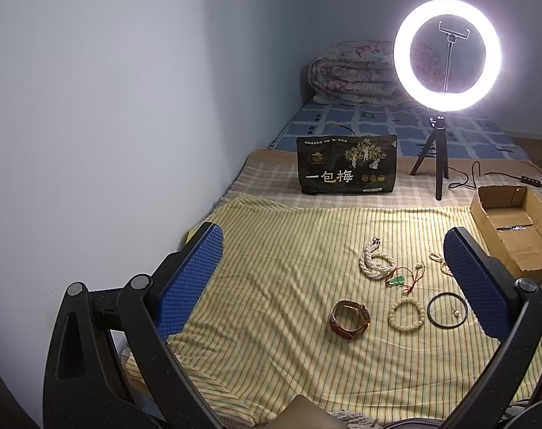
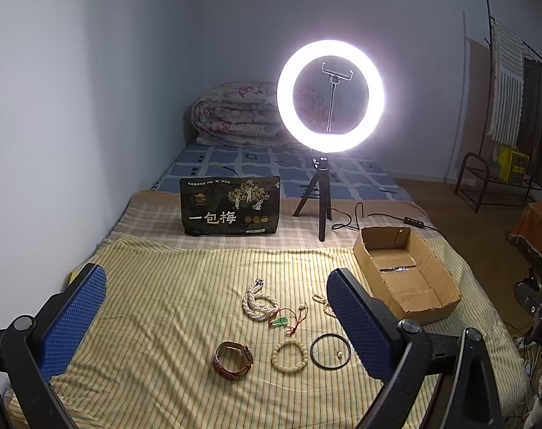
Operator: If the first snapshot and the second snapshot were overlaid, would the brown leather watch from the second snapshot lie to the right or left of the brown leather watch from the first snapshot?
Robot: left
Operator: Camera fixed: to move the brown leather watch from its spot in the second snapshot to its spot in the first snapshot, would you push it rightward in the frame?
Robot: yes
